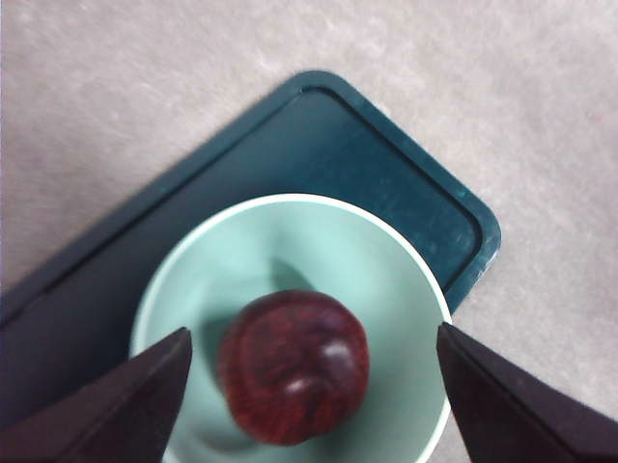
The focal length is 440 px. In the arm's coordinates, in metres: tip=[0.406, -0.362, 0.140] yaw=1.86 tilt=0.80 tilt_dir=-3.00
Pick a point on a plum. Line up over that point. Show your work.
Plum: at (294, 367)
Spot straight below the gripper: (302, 360)
Error right in the image ≈ -0.003 m
Error up in the image ≈ -0.002 m
Image right, in the arm's axes = (cos(yaw), sin(yaw)) = (cos(1.86), sin(1.86)) = (-0.285, 0.958)
Image up, in the arm's axes = (-sin(yaw), cos(yaw)) = (-0.958, -0.285)
Move = error right * image right + error up * image up = -0.003 * (-0.285, 0.958) + (-0.002) * (-0.958, -0.285) = (0.003, -0.002) m
Target = tip + move = (0.406, -0.362) + (0.003, -0.002) = (0.409, -0.364) m
Length of the move = sqrt(0.003^2 + (-0.002)^2) = 0.004 m
Lined up before moving (within 0.02 m)? 0.004 < 0.02, so yes
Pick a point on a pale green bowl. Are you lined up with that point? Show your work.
Pale green bowl: at (386, 251)
Spot straight below the gripper: (302, 360)
Error right in the image ≈ 0.039 m
Error up in the image ≈ 0.049 m
Image right, in the arm's axes = (cos(yaw), sin(yaw)) = (cos(1.86), sin(1.86)) = (-0.285, 0.958)
Image up, in the arm's axes = (-sin(yaw), cos(yaw)) = (-0.958, -0.285)
Move = error right * image right + error up * image up = 0.039 * (-0.285, 0.958) + 0.049 * (-0.958, -0.285) = (-0.058, 0.023) m
Target = tip + move = (0.406, -0.362) + (-0.058, 0.023) = (0.348, -0.339) m
Length of the move = sqrt((-0.058)^2 + 0.023^2) = 0.062 m
Lined up (within 0.02 m)? 0.062 >= 0.02, so no
